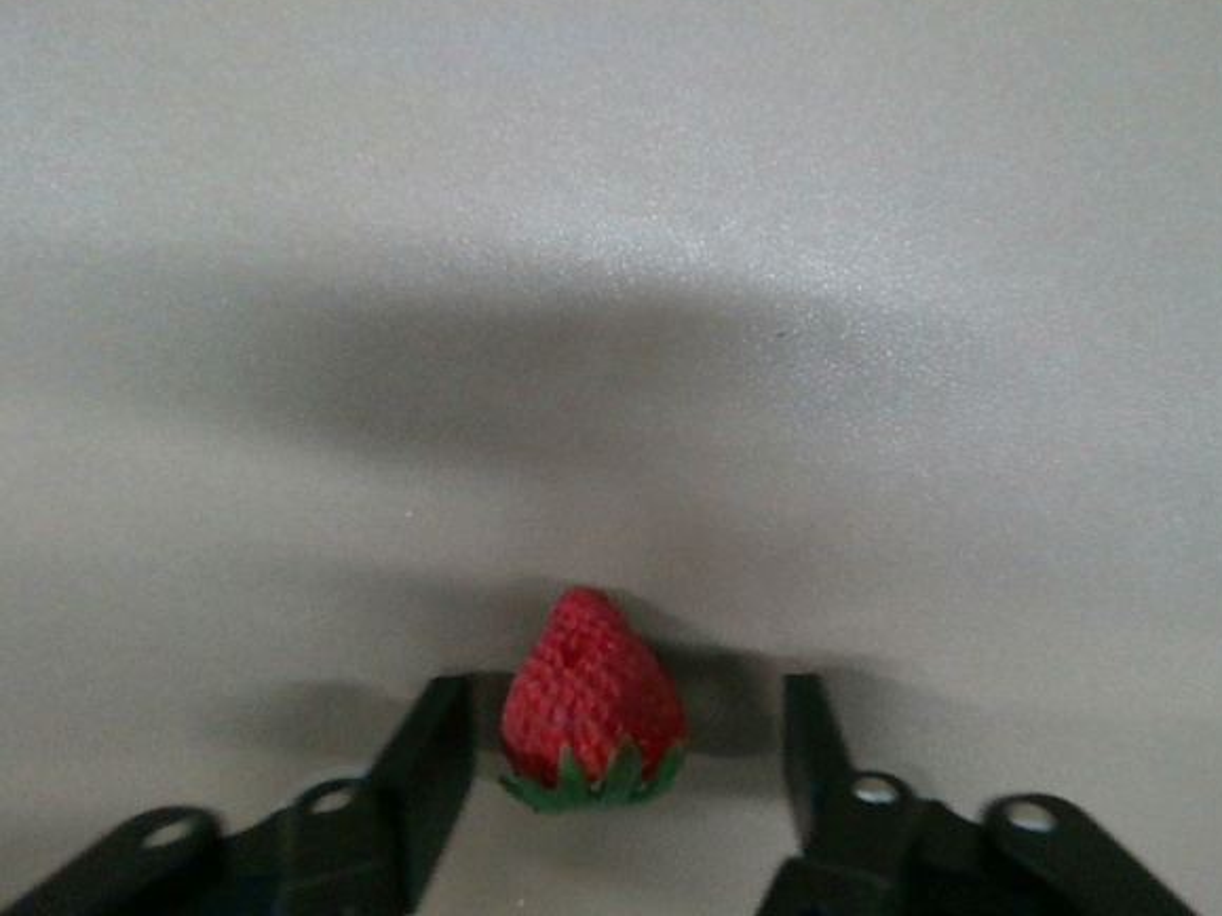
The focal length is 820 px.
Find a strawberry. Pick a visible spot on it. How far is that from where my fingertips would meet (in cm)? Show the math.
Where the fingertips would meet: at (626, 710), depth ≈ 16.4 cm
Strawberry: at (594, 701), depth ≈ 13.1 cm
Forward = object depth − fingertip depth = 13.1 − 16.4 = -3.3 cm
Right of the fingertips ≈ -0.3 cm
Down from the fingertips ≈ -1.3 cm
Distance = √(forward² + right² + down²) = √((-3.3)² + (-0.3)² + (-1.3)²) = 3.6 cm
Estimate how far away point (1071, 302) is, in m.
0.142
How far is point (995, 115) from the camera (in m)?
0.138
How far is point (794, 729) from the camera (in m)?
0.139
